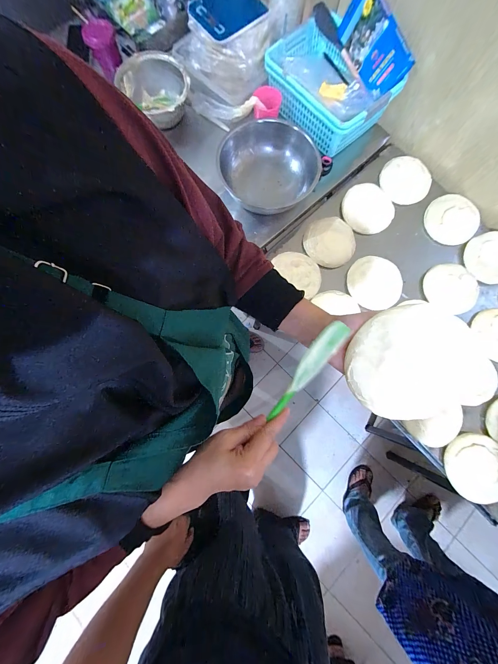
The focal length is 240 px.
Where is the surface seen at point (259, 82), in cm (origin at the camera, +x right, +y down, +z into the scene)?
(2.9, -68.7, 66.6)

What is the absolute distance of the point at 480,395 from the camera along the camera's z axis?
0.615m

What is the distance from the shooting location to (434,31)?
0.544 m

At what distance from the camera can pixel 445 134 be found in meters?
0.660

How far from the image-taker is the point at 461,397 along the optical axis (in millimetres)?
619

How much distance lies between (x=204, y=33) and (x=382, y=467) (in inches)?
67.54

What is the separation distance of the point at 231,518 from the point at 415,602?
0.539m

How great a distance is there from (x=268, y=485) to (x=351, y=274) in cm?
108.3

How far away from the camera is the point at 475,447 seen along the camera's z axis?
57.3cm

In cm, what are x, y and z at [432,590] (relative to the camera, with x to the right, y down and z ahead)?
(49.3, 69.5, 65.0)

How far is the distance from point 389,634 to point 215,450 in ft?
4.997

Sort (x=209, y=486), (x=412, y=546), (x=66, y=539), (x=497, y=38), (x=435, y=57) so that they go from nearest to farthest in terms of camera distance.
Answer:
1. (x=66, y=539)
2. (x=209, y=486)
3. (x=497, y=38)
4. (x=435, y=57)
5. (x=412, y=546)

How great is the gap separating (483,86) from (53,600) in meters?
1.156

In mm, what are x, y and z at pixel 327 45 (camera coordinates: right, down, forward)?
(221, -806, 682)

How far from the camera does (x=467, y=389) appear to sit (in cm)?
62.2

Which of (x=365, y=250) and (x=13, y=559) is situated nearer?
(x=13, y=559)

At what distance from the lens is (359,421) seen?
1239mm

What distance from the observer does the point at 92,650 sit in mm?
303

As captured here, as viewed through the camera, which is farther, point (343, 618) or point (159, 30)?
point (343, 618)

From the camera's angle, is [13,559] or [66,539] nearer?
[13,559]

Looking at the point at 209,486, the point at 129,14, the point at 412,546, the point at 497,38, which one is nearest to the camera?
the point at 209,486

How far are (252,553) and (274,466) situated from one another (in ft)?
2.212

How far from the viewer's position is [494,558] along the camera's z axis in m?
1.088
